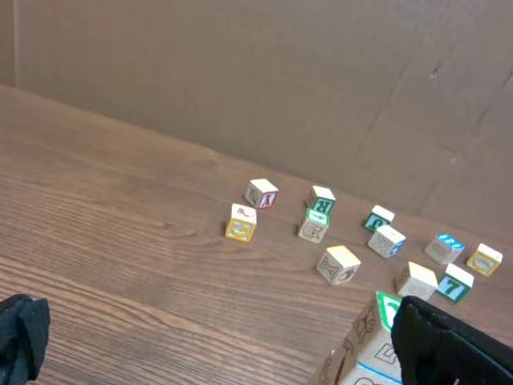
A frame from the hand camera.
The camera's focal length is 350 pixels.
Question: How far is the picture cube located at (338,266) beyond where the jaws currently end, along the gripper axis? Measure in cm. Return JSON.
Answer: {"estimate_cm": 23.6}

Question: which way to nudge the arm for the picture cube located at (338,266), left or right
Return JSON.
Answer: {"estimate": "right"}

